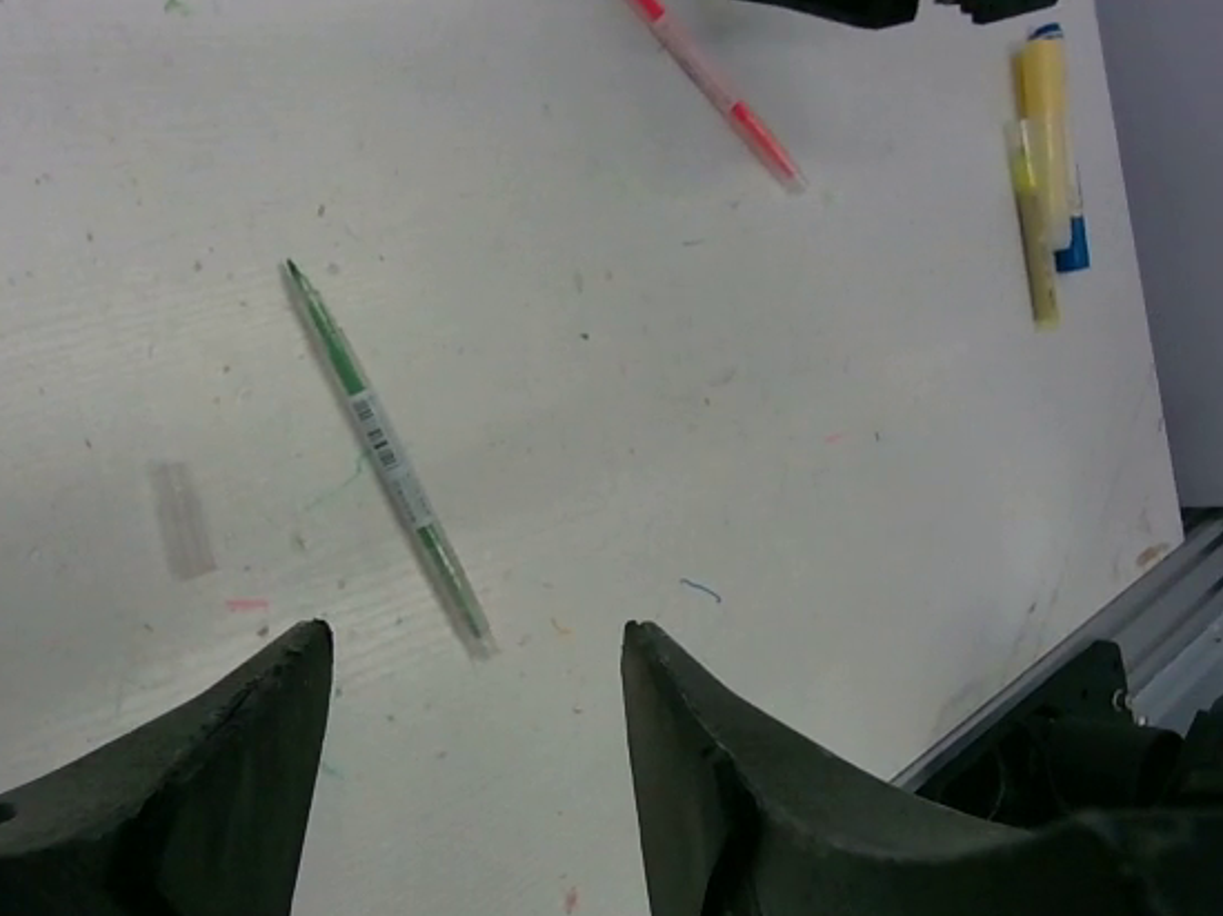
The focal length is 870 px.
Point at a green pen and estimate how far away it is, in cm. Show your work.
Pixel: (376, 434)
Edge pixels: (290, 260), (488, 655)
Apparent size = sqrt((488 - 290)^2 + (655 - 260)^2) = 442 px
Physical size: about 14.7 cm
Distance = focal length * physical size / apparent size = 870 * 14.7 / 442 = 28.9 cm
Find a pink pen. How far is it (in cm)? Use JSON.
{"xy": [781, 172], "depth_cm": 39.0}
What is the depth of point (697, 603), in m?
0.359
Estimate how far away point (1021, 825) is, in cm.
44.6
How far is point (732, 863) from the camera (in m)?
0.078
